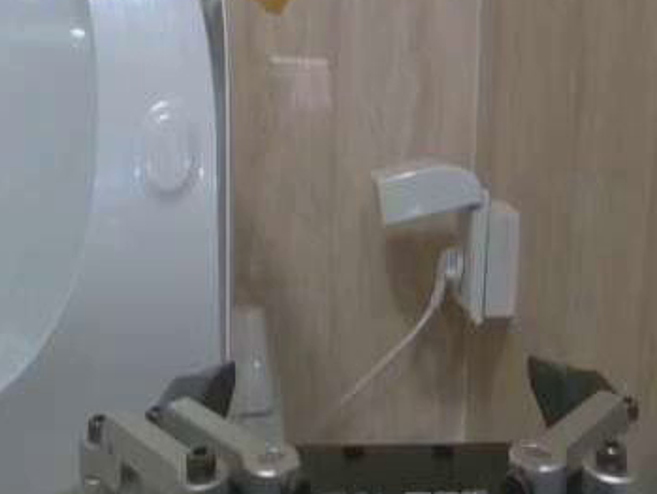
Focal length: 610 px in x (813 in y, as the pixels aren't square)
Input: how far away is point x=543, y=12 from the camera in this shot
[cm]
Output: 58.9 cm
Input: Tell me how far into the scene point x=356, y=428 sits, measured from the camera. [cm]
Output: 79.1 cm
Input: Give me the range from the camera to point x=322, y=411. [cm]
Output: 78.9 cm
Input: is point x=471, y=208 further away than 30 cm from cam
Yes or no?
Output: yes
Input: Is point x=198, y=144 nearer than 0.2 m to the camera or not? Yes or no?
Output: no
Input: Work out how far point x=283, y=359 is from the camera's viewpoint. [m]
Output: 0.786 m
